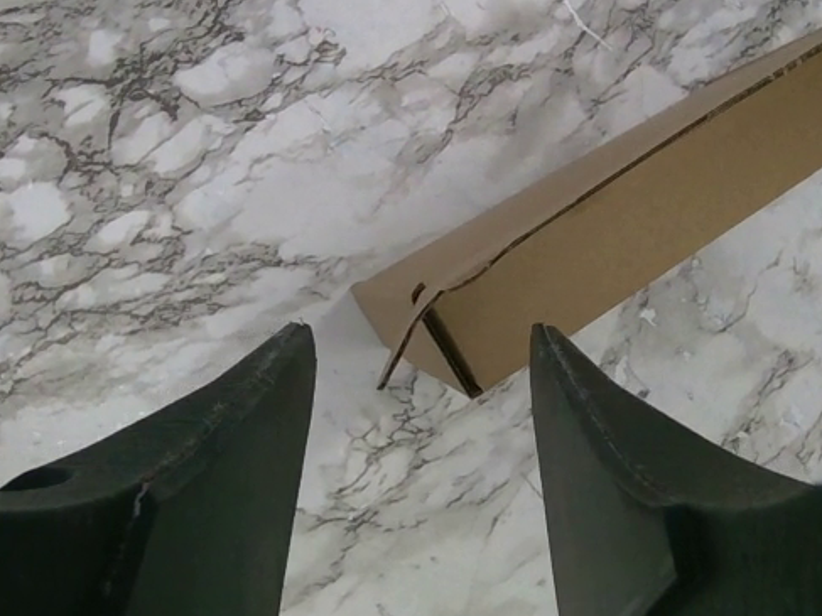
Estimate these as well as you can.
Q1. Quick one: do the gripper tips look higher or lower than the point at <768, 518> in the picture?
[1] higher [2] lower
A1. [1] higher

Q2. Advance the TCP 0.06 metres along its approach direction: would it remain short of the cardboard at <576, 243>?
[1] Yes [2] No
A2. [2] No

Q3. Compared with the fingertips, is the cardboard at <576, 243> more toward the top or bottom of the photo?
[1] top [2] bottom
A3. [1] top

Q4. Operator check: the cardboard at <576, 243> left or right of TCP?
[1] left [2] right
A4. [2] right

